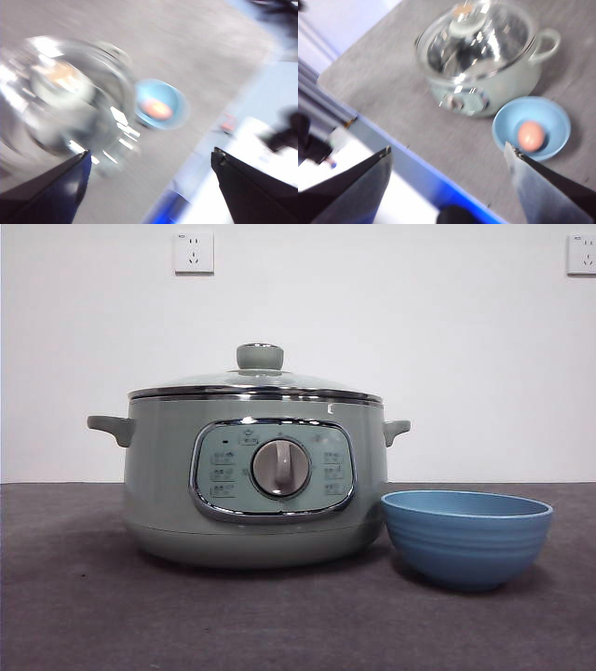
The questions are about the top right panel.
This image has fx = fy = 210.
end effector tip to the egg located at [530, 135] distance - 10.5in.
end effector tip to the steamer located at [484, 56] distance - 16.1in.
